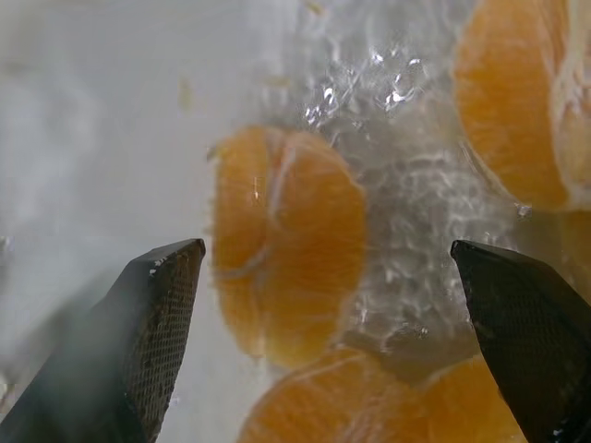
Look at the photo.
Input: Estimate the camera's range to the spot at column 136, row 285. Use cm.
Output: 6.7 centimeters.
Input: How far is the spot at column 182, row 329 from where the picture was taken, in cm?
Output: 8.6 centimeters.
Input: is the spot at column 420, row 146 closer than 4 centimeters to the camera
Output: No.
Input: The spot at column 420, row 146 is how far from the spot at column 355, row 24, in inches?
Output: 1.7 inches.
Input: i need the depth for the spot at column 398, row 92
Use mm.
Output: 108 millimeters.
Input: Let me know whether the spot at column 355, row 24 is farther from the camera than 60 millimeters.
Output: Yes.
